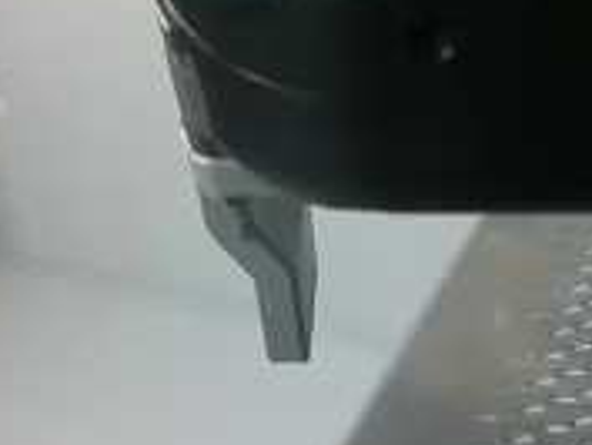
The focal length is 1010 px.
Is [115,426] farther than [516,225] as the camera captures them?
Yes

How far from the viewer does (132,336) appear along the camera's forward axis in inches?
65.05

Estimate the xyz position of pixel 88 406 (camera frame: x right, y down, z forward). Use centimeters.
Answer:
(-29.8, 26.7, 150.4)

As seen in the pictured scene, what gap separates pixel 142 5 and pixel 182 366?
535mm

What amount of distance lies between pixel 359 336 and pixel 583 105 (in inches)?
60.30

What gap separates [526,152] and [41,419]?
1475 mm

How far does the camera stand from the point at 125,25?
1.503 metres

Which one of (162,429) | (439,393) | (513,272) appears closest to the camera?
(439,393)

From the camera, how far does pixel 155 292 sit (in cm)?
173.6

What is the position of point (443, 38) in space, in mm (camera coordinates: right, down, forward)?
(11, -14, 80)

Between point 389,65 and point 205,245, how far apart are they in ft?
5.140

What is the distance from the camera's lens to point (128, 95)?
1.563m

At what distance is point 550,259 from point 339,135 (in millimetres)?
436

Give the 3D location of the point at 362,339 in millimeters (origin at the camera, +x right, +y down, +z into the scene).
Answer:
(105, 185, 1601)

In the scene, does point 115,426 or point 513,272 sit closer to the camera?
point 513,272

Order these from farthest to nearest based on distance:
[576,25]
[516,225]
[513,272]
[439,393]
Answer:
1. [516,225]
2. [513,272]
3. [439,393]
4. [576,25]

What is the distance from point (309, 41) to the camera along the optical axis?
0.267 ft

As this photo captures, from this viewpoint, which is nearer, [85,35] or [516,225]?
[516,225]

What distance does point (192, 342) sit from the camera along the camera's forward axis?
162.9 centimetres

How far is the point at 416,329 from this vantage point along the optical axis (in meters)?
0.453

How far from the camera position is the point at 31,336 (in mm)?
1662

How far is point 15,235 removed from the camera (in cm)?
180.8

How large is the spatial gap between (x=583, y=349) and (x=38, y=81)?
52.07 inches
